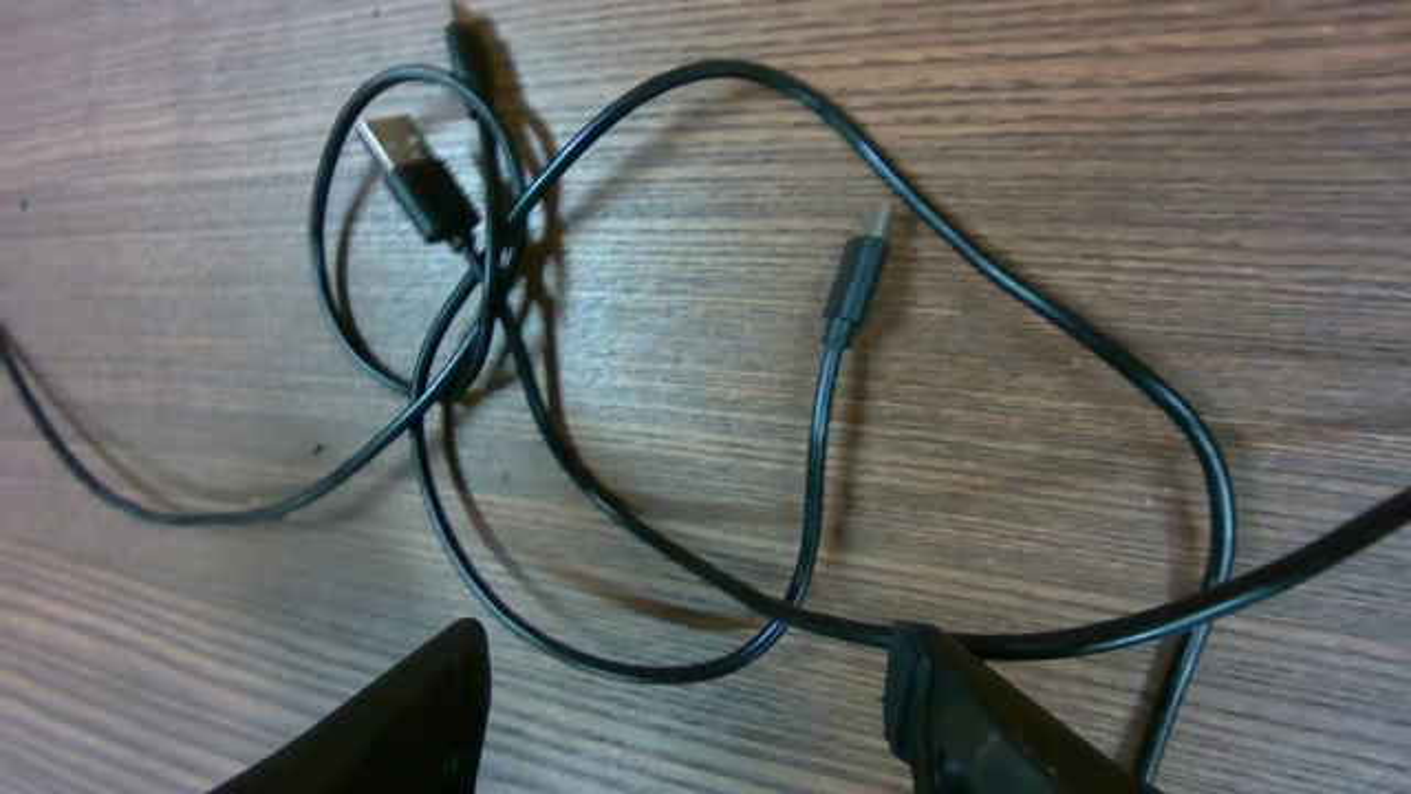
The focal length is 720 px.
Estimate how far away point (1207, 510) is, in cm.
11.9
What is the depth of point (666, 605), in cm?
15.5
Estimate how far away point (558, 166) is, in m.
0.156
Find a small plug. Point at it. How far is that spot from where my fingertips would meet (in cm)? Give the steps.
Where the fingertips would meet: at (697, 658), depth ≈ 9.5 cm
Small plug: at (424, 186), depth ≈ 16.1 cm
Ahead = object depth − fingertip depth = 16.1 − 9.5 = 6.6 cm
Right of the fingertips ≈ -6.2 cm
Down from the fingertips ≈ -8.2 cm
Distance = √(ahead² + right² + down²) = √(6.6² + (-6.2)² + (-8.2)²) = 12.2 cm
